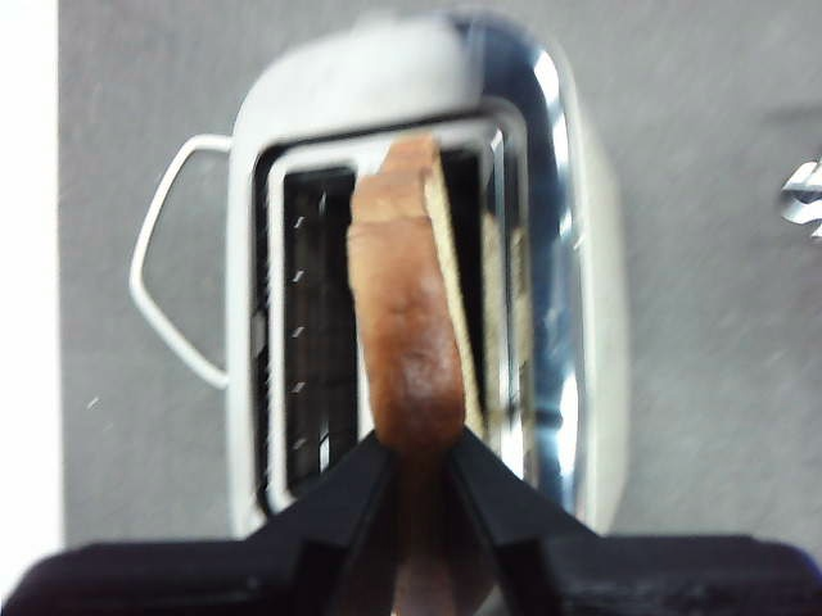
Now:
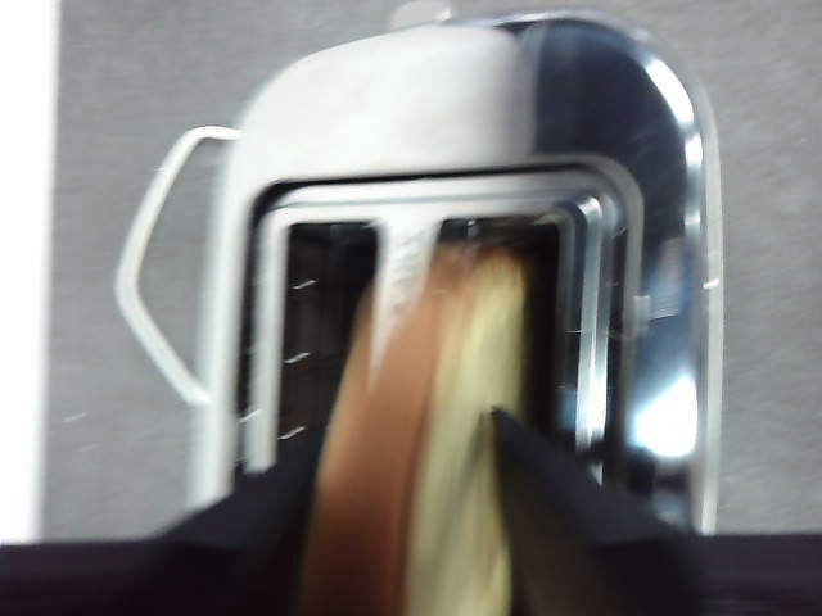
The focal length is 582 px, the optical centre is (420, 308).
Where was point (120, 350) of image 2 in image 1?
[130, 340]
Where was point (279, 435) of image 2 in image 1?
[285, 336]
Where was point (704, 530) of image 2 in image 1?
[582, 348]
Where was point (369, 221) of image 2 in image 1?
[342, 167]
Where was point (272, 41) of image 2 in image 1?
[255, 61]
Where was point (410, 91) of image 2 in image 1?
[367, 71]
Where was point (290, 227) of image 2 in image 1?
[285, 177]
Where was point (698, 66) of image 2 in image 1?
[601, 57]
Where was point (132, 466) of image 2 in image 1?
[146, 443]
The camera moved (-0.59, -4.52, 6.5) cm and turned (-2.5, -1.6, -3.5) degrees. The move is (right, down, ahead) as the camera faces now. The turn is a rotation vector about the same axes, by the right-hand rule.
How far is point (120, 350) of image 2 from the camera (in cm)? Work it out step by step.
Same point in image 1: (130, 340)
Lens distortion: small
With the camera's turn undone = (130, 340) rotated by (2.5, 1.6, 3.5) degrees = (150, 297)
Shift in y = 297 - 350 = -53 px
Pixels from centre = 297 - 308 = -11 px
Depth = (focal length * move down - pixels from centre * move ahead) / shift = (582 * (-4.52) - (-11) * 6.5) / (-53) = (-2630.64 - (-71.5)) / (-53) = -2559.14 / (-53) = 48.3 cm
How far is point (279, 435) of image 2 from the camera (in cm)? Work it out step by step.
Same point in image 1: (285, 336)
Lens distortion: small
With the camera's turn undone = (285, 336) rotated by (2.5, 1.6, 3.5) degrees = (301, 303)
Shift in y = 303 - 435 = -132 px
Pixels from centre = 303 - 308 = -5 px
Depth = (focal length * move down - pixels from centre * move ahead) / shift = (582 * (-4.52) - (-5) * 6.5) / (-132) = (-2630.64 - (-32.5)) / (-132) = -2598.14 / (-132) = 19.7 cm
